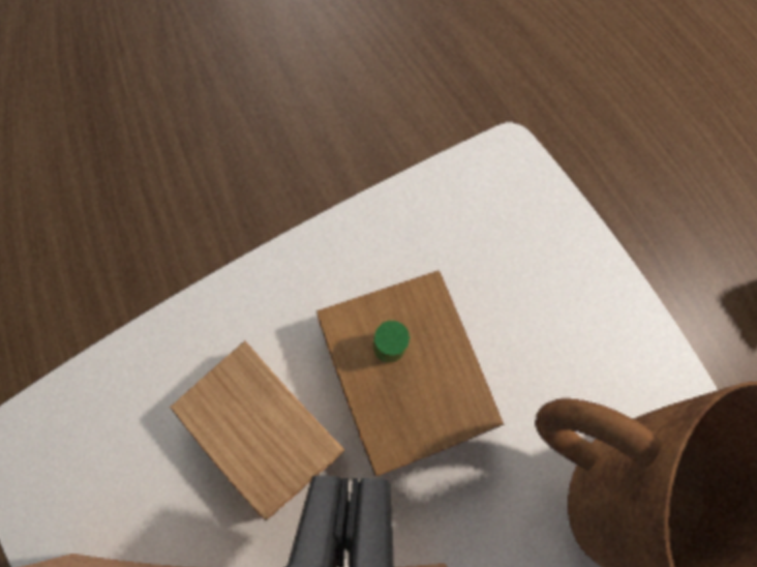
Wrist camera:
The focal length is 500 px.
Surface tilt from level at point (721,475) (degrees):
84
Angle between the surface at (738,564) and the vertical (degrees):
2
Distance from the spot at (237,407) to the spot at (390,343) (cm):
6
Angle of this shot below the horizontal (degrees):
70
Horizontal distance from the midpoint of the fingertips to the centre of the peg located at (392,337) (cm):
5
